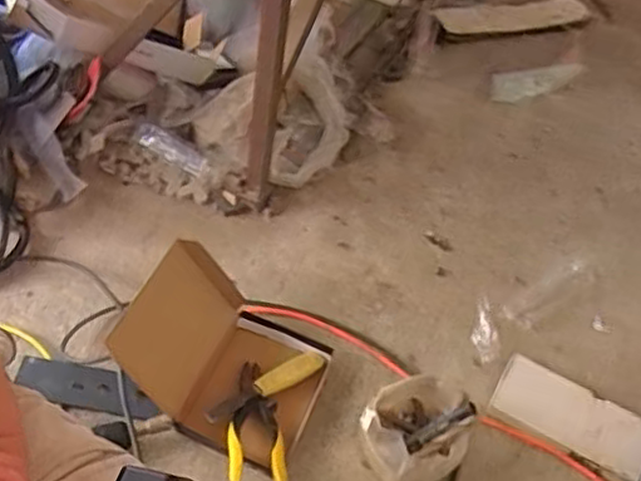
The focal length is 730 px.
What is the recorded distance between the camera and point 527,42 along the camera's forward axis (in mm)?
1597

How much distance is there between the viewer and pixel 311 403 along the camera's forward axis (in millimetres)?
966

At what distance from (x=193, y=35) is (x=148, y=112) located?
0.728ft

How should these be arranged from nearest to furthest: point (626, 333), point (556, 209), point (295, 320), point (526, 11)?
point (295, 320) → point (626, 333) → point (556, 209) → point (526, 11)

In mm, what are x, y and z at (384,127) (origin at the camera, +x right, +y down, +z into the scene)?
(110, -199, 1353)

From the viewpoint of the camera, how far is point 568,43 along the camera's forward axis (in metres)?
1.600

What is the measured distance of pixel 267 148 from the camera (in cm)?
115.0

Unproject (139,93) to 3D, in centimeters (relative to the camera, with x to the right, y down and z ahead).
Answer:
(-30.9, -24.9, 124.2)

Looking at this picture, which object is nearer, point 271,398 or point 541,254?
point 271,398

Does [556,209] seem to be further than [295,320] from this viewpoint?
Yes

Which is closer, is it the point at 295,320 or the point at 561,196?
the point at 295,320

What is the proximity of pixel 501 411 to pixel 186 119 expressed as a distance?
0.667 m

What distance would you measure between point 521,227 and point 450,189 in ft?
0.435

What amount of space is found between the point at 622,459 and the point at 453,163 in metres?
0.576

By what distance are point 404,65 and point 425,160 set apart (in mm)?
241

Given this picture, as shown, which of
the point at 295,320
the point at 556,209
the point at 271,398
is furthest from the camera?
the point at 556,209

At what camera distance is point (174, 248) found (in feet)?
3.207

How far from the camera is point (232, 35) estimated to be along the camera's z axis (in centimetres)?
137.7

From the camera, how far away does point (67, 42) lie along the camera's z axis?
1199mm

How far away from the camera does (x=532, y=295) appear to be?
115.0 centimetres

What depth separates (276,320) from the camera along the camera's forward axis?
3.431 ft

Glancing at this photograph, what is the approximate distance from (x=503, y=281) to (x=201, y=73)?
1.957ft

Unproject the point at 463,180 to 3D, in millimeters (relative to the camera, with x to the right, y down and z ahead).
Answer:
(245, -103, 1333)
